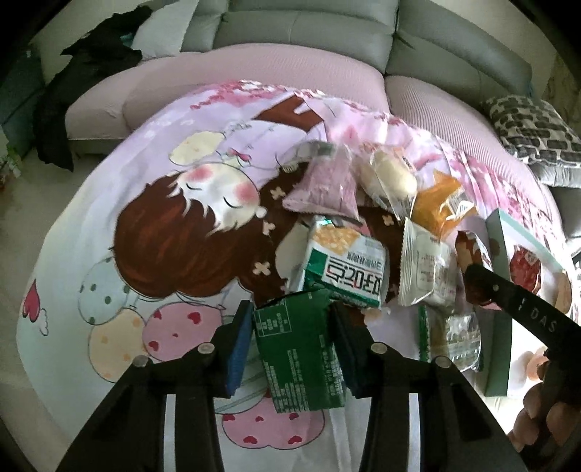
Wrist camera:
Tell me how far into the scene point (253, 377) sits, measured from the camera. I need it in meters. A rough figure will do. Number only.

0.13

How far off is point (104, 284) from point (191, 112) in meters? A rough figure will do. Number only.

0.26

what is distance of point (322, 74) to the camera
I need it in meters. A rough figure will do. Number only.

0.41

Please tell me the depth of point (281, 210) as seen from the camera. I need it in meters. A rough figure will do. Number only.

0.19

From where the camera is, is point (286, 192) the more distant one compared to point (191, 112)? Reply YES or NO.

NO

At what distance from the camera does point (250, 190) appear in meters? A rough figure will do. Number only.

0.20

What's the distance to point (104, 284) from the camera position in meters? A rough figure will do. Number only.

0.14

